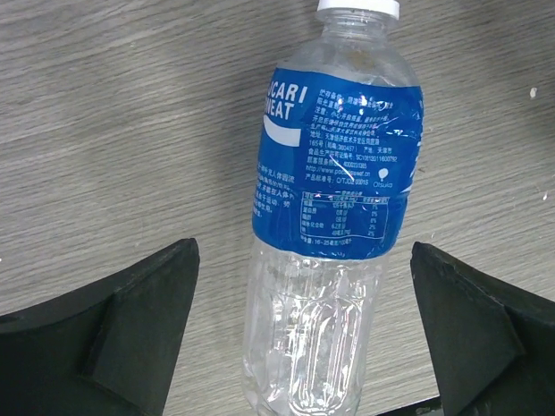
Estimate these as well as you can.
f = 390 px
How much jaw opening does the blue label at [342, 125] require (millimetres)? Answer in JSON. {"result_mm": 59}
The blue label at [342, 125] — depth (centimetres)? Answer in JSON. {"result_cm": 13.3}
